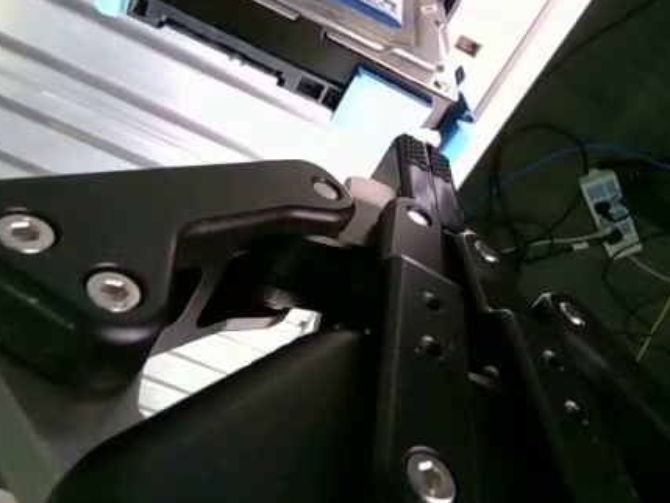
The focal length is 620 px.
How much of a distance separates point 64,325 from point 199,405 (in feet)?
0.055

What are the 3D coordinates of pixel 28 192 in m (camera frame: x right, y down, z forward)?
(-0.039, -0.007, 0.080)

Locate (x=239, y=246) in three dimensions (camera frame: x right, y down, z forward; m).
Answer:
(-0.015, -0.001, 0.101)

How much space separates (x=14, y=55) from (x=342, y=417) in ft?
1.191

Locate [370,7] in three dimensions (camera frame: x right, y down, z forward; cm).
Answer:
(1.3, -8.5, 21.1)

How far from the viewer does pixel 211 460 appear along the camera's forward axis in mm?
65

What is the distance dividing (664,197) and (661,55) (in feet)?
1.033

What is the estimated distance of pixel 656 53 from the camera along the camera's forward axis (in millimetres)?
1107

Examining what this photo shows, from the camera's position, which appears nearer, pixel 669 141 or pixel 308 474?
pixel 308 474

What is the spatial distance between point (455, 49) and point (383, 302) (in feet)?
0.900

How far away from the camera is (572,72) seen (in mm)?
1149

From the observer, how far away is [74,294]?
7.0cm

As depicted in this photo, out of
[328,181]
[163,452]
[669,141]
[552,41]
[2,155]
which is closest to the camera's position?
[163,452]

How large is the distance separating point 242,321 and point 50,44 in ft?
1.026

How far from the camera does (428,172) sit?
0.149 meters

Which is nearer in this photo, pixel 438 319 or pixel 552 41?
pixel 438 319

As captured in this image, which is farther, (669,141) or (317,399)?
(669,141)

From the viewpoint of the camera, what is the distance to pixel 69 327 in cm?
6.9

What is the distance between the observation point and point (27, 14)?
1.130 feet

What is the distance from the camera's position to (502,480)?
0.257ft

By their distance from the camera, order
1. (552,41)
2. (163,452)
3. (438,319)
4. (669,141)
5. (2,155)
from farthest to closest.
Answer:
(669,141)
(2,155)
(552,41)
(438,319)
(163,452)

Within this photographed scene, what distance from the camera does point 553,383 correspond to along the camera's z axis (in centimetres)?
8.8

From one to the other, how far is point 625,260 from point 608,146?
0.300 metres
